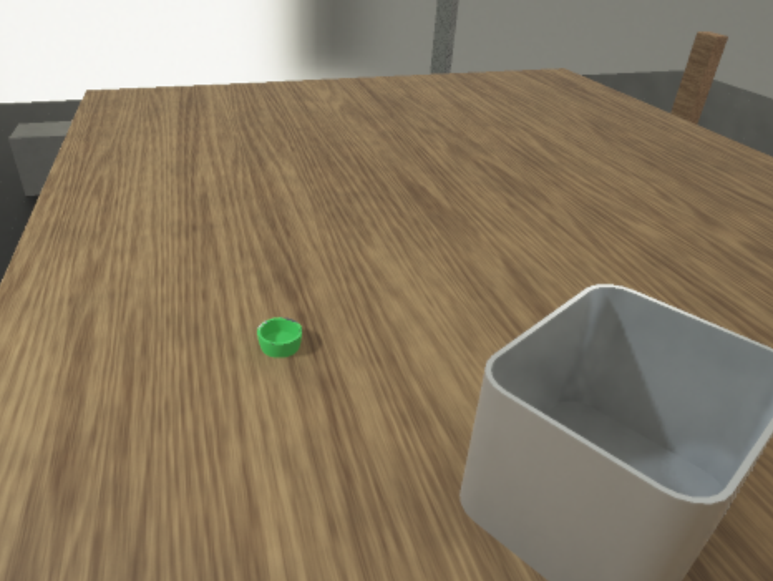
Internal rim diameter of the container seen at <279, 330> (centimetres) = 3
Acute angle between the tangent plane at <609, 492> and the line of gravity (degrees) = 0
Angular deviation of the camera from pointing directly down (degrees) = 57
